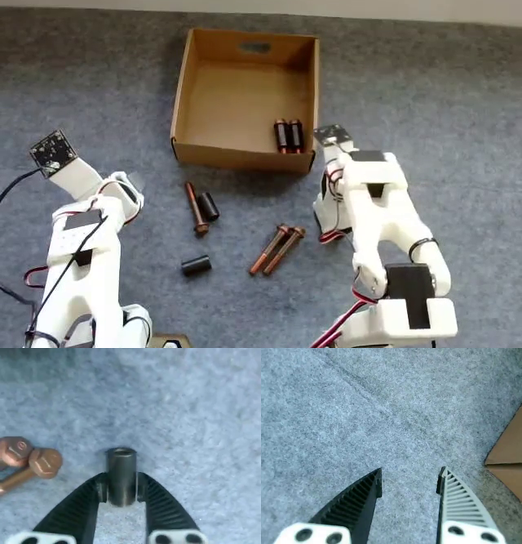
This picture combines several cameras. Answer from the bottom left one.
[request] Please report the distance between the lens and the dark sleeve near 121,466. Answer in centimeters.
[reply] 10.4 centimeters
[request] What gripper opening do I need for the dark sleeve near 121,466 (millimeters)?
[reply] 17 millimeters
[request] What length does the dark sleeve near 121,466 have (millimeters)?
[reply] 36 millimeters
